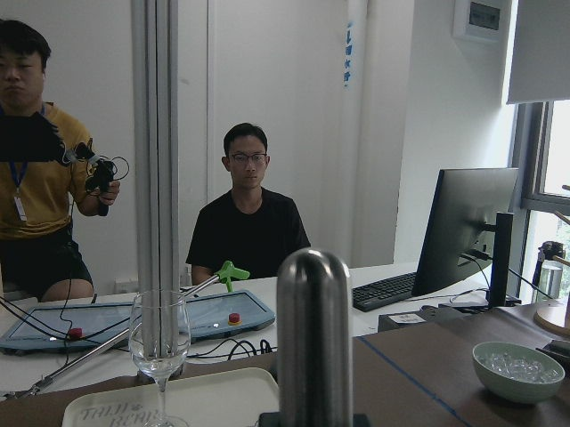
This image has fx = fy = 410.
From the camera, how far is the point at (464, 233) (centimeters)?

110 centimeters.

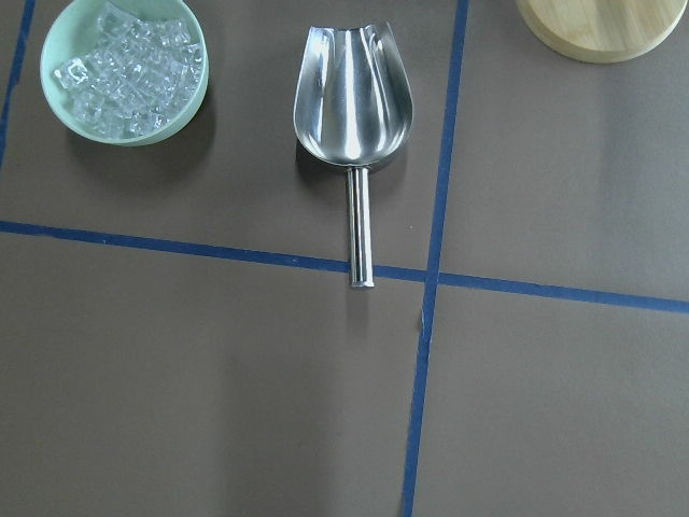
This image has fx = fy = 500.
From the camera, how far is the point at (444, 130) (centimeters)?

44 centimeters.

